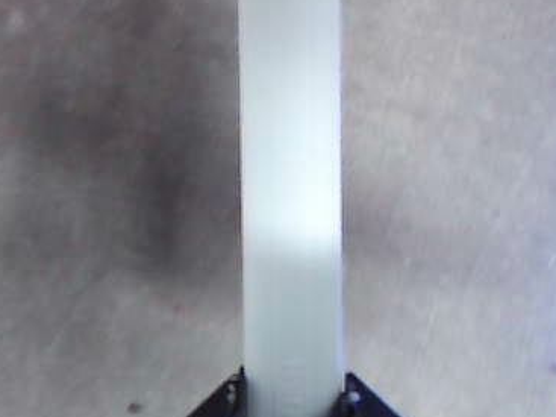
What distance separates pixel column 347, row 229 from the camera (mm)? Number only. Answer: 251
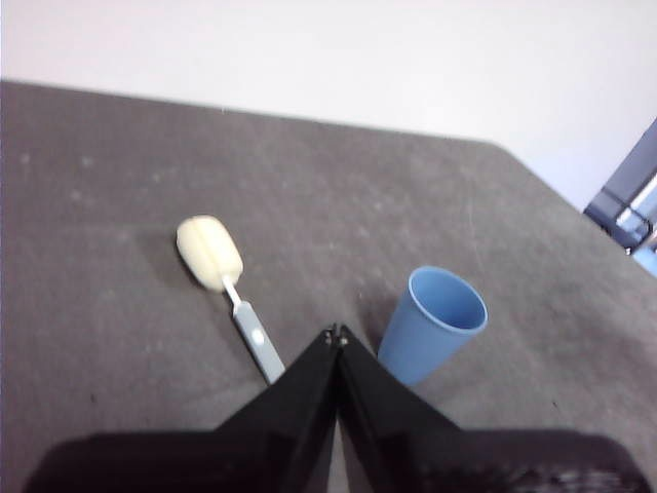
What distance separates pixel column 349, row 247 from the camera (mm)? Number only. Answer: 643
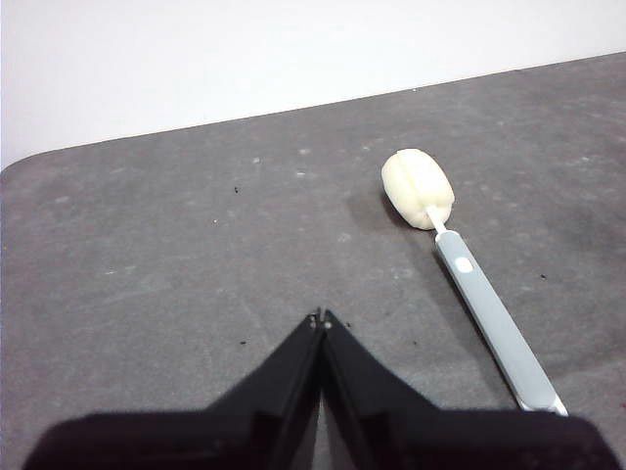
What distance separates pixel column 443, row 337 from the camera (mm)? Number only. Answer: 285
